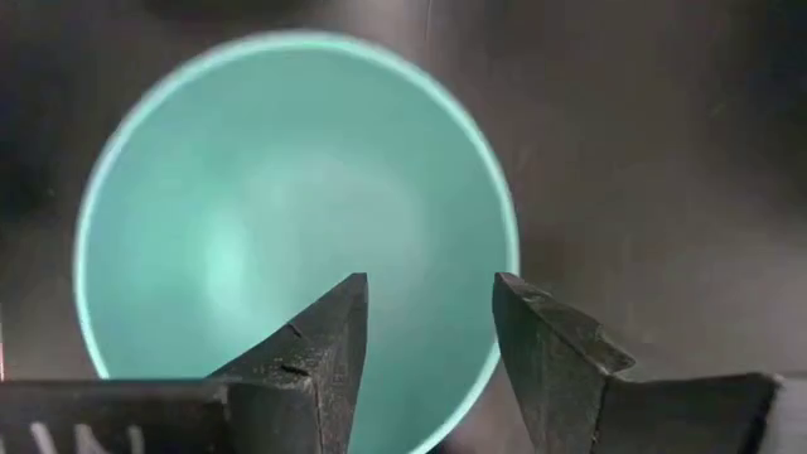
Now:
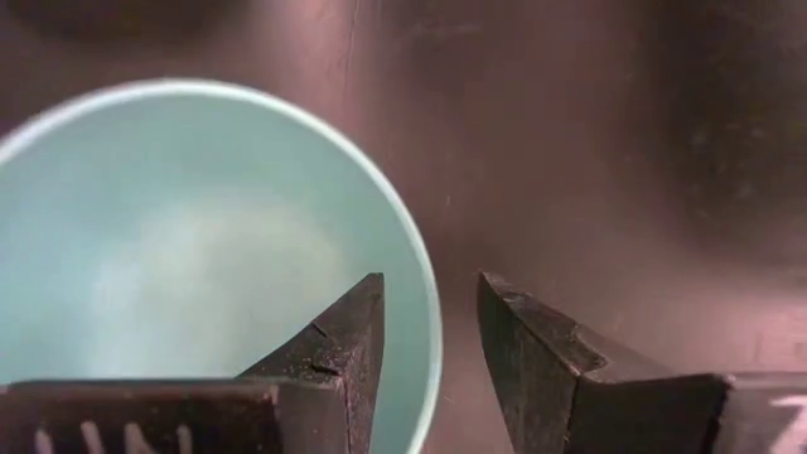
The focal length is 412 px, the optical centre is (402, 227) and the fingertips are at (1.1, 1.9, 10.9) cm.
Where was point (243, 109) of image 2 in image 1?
[337, 61]
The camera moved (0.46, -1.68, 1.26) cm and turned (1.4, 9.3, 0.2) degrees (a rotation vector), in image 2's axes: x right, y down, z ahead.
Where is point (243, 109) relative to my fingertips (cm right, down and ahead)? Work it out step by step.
Match in image 1: (337, 61)
Lens distortion: small
With the camera's turn undone = (337, 61) rotated by (-1.4, -9.3, -0.2) degrees = (266, 67)
Disparity in y = 67 − 109 = -42 px
Pixels from centre = 67 − 227 = -160 px
Depth = (focal length × move down − pixels from centre × move ahead) / disparity = (412 × (-1.68) − (-160) × 1.26) / (-42) = (-692.16 − (-201.6)) / (-42) = -490.56 / (-42) = 11.7 cm
Right of the camera = (x − centre x) × depth / focal length = (243 − 402) × 11.7 / 412 = -4.5 cm
Down from the camera = (y − centre y) × depth / focal length = (109 − 227) × 11.7 / 412 = -3.4 cm
From the fingertips = (right, down, depth) − fingertips = (-4.5, -3.4, 11.7) − (1.1, 1.9, 10.9) = (-5.6, -5.3, 0.8) cm
Is that point where the fingertips would close? no
